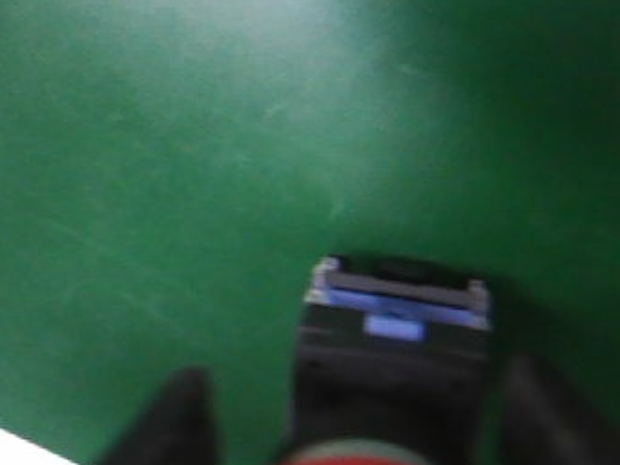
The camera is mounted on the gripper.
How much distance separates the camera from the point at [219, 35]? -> The depth is 15.7 centimeters.
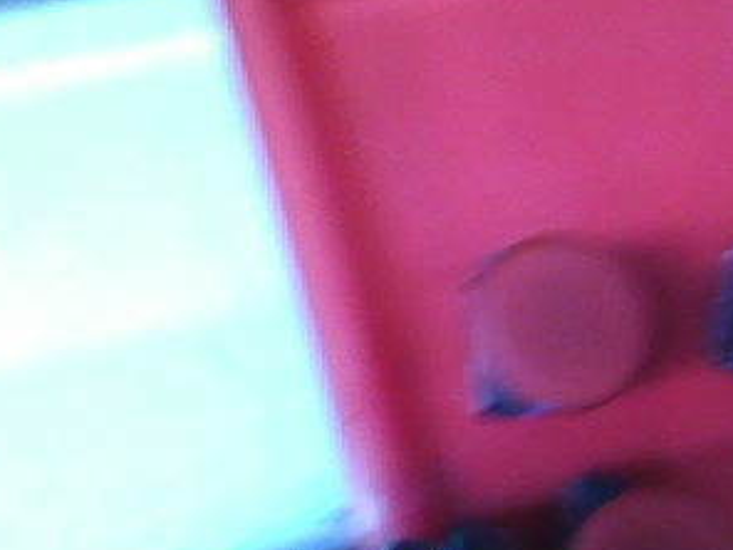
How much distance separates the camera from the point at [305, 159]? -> The depth is 30.5 centimeters.
